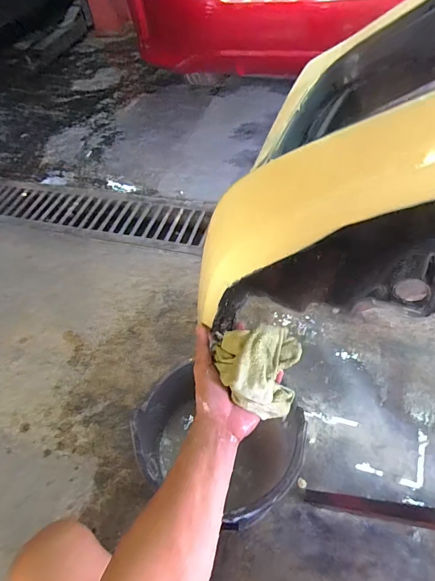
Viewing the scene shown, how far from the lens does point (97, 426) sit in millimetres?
942

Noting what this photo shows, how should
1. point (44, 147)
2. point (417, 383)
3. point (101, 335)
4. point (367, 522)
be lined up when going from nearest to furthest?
point (367, 522) → point (417, 383) → point (101, 335) → point (44, 147)

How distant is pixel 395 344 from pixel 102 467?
0.85 m

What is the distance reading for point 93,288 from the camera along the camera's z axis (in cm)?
124.9

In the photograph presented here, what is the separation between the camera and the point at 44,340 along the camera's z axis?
110.4cm

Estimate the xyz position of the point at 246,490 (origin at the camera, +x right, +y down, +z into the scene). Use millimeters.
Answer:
(57, 389, 711)

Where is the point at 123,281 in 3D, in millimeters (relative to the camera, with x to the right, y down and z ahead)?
(-328, -33, 1266)

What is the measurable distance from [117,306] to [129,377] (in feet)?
0.86

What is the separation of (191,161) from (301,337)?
42.59 inches

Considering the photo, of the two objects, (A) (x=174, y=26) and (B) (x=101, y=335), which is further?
(A) (x=174, y=26)

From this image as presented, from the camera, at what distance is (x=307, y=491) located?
2.608 feet

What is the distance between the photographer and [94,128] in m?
1.97

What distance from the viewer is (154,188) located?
1.59m

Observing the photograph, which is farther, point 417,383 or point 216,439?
point 417,383

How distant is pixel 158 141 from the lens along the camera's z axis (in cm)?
187.3

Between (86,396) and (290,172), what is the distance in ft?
2.94

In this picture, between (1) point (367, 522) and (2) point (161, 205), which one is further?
(2) point (161, 205)

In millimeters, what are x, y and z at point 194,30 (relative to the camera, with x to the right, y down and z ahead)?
(-104, -1174, 1643)

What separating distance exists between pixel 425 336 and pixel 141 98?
2.02 metres

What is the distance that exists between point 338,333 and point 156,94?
1909mm

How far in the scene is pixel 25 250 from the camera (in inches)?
55.67

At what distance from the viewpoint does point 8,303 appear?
4.215 feet

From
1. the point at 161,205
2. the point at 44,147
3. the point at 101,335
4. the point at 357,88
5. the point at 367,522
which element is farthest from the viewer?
the point at 44,147
